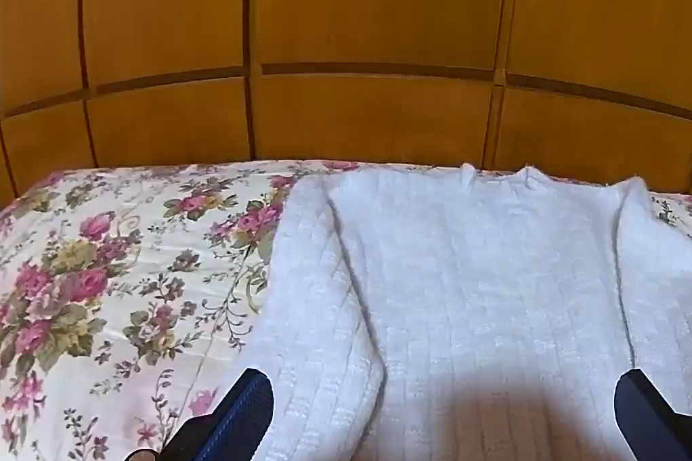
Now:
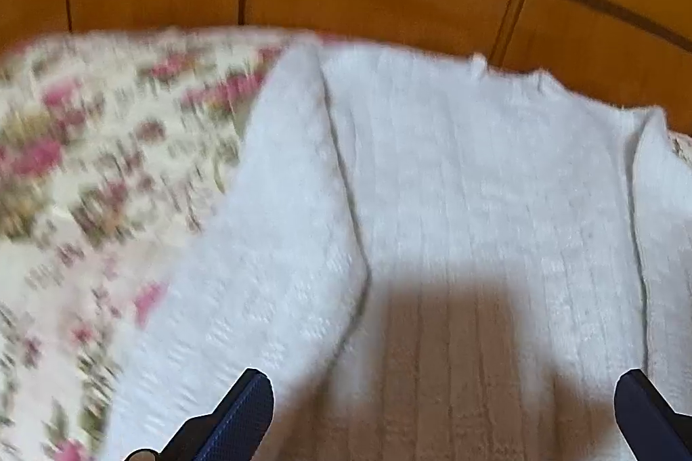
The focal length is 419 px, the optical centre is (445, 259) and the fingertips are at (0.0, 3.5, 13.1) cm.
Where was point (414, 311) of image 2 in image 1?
[425, 398]
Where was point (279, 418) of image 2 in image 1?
out of view
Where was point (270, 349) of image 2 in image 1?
[307, 436]
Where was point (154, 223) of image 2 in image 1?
[200, 342]
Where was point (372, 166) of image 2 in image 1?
[382, 282]
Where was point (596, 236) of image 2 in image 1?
[582, 313]
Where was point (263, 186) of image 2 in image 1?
[291, 308]
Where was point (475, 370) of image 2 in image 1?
[477, 440]
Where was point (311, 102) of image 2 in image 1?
[323, 231]
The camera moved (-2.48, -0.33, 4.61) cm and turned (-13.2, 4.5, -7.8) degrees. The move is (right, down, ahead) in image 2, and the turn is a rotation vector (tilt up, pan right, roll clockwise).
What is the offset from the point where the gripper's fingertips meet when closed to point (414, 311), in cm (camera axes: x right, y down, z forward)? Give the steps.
Match in image 1: (425, 398)
Lens distortion: small
Without the rotation = (425, 398) rotated by (13.2, -4.5, 7.8) degrees = (382, 292)
Parallax in x = 382 − 414 = -32 px
Pixels from centre = 382 − 445 = -63 px
Depth = (focal length × move right − pixels from centre × move ahead) ÷ parallax = (419 × (-2.48) − (-63) × 4.61) ÷ (-32) = (-1039.12 − (-290.43)) ÷ (-32) = -748.69 ÷ (-32) = 23.4 cm
Right of the camera = (x − centre x) × depth ÷ focal length = (414 − 445) × 23.4 ÷ 419 = -1.7 cm
Down from the camera = (y − centre y) × depth ÷ focal length = (311 − 259) × 23.4 ÷ 419 = 2.9 cm
Offset = (right, down, depth) − fingertips = (-1.7, 2.9, 23.4) − (0.0, 3.5, 13.1) = (-1.7, -0.6, 10.3) cm
Between the fingers? no
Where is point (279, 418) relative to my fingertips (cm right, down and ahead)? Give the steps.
Match in image 1: out of view, so can't triangulate
Depth by eye ≈ 16.1 cm
Right of the camera ≈ -7.1 cm
Down from the camera ≈ 6.8 cm
Offset = (right, down, depth) − fingertips = (-7.1, 6.8, 16.1) − (0.0, 3.5, 13.1) = (-7.1, 3.3, 3.0) cm
Between the fingers? no
